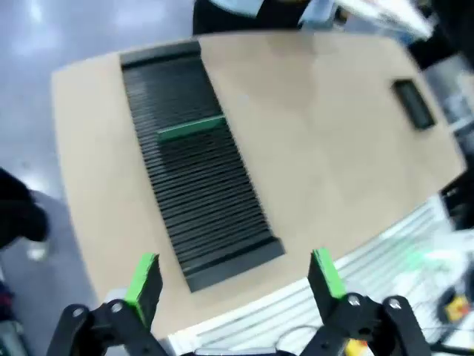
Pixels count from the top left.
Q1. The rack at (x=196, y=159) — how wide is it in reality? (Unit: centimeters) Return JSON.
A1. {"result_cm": 17.1}

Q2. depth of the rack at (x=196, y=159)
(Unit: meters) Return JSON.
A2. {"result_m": 0.474}

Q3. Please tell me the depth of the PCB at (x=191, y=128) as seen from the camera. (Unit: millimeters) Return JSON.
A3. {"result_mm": 466}

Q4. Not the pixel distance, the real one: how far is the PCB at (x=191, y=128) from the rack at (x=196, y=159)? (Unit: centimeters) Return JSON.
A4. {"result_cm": 5.6}

